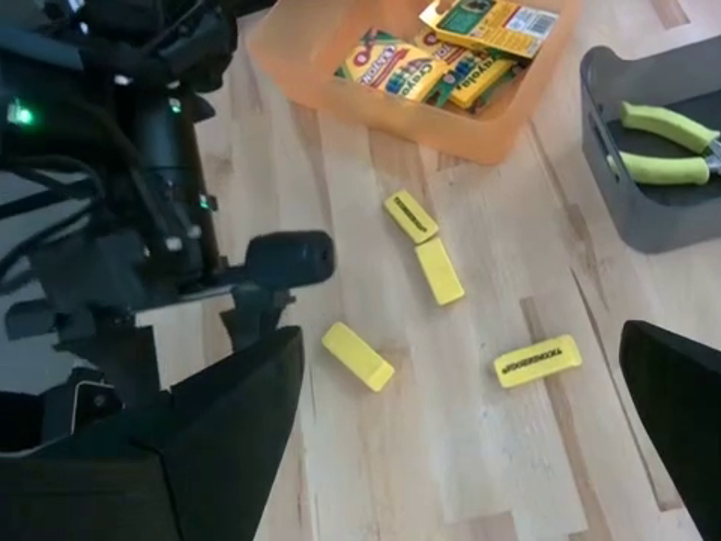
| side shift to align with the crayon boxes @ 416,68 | left 2 cm |
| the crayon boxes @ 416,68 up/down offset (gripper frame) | up 7 cm |
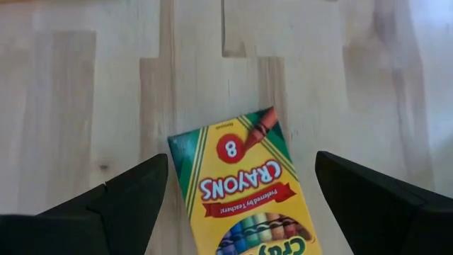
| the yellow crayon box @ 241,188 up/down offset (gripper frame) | down 3 cm |
